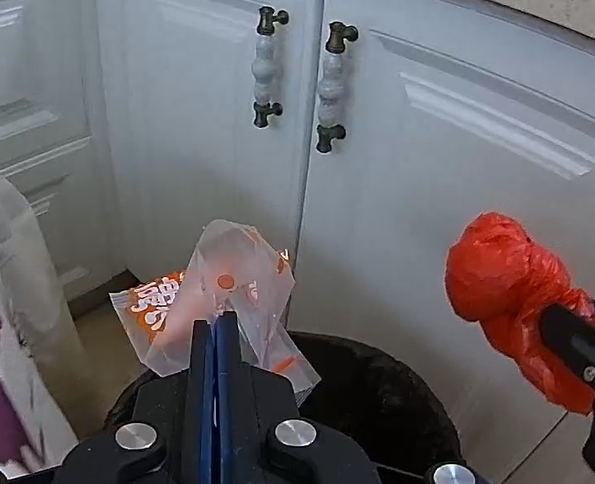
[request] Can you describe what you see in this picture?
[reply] My gripper holds a crumpled translucent plastic wrapper with orange printing over a black bin, with a bunched-up red plastic bag to the right and white cabinet doors behind.
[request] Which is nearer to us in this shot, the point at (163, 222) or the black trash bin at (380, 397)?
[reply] the black trash bin at (380, 397)
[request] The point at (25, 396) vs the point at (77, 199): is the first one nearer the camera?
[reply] yep
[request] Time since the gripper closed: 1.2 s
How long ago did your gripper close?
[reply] My gripper closed 1.2 seconds ago.
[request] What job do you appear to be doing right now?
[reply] Throwing away trash.
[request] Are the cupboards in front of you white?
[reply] Yes, they are white.
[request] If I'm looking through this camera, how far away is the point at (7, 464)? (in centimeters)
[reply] 14.6 centimetres
